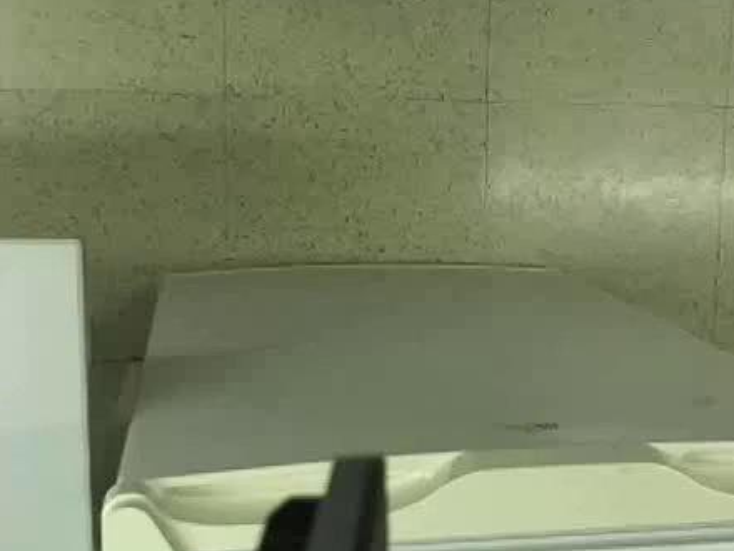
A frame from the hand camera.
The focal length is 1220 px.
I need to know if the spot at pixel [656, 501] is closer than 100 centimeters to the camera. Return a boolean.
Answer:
True
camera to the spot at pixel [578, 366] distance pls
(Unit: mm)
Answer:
The spot at pixel [578, 366] sits about 866 millimeters away.
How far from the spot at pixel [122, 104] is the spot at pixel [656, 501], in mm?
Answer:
I get 941 millimeters.
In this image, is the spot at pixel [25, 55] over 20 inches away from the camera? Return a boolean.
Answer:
True
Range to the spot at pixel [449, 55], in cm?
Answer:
Approximately 144.4 centimeters.
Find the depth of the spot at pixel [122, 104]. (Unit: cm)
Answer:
140.9 centimeters from the camera.
